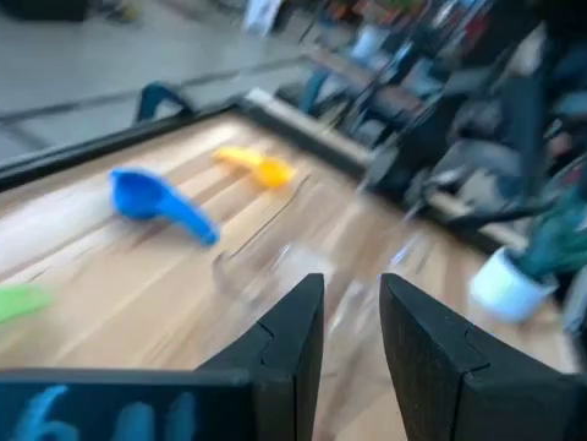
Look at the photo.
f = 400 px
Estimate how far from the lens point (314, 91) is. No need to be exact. 78 inches from the camera.
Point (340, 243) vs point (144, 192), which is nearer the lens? Point (144, 192), it seems.
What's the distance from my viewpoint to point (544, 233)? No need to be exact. It's about 21 inches away.
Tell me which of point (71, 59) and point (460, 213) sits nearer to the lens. The closer one is point (460, 213).
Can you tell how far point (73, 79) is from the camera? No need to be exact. It's roughly 101 inches from the lens.
